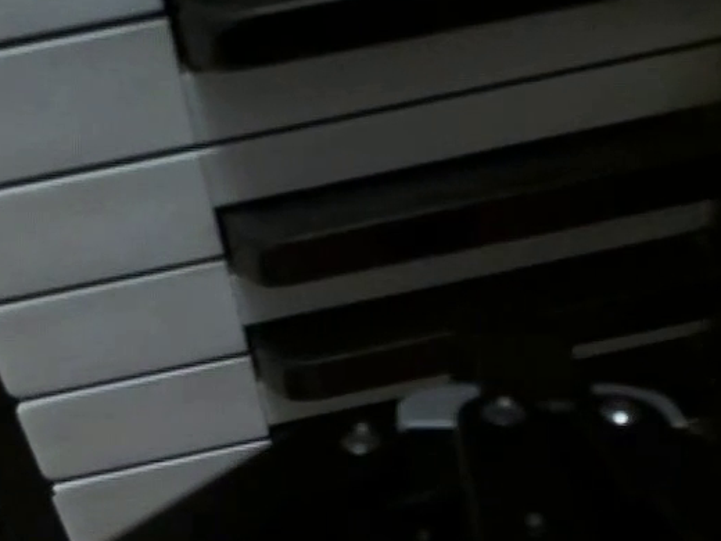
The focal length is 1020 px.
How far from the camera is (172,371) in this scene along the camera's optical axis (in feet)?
0.662

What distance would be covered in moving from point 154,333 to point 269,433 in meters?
0.036

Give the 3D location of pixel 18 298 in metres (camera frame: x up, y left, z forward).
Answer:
(-0.005, 0.064, 0.187)

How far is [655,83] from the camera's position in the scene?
0.611 feet

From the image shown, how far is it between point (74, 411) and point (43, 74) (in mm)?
72

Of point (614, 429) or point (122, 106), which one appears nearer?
point (614, 429)

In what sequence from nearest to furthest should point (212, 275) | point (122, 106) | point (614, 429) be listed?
point (614, 429)
point (122, 106)
point (212, 275)

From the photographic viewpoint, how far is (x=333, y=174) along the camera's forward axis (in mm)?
184

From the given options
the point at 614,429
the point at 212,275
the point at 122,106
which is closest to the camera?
the point at 614,429

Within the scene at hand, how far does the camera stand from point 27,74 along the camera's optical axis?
0.164 meters

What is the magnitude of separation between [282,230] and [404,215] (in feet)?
0.072

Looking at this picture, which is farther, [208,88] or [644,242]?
[644,242]

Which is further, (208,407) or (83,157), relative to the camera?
(208,407)

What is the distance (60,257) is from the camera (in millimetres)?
183

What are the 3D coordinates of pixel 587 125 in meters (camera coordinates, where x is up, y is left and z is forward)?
(0.027, -0.041, 0.188)

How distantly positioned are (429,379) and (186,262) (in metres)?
0.055

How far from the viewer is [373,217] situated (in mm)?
182

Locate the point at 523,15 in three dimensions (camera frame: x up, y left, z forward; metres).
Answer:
(0.041, -0.026, 0.164)

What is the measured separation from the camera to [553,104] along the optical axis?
0.185m

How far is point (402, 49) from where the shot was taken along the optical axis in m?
0.173

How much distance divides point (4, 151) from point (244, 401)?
0.071m

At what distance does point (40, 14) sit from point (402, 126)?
64 millimetres

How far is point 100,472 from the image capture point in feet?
0.700
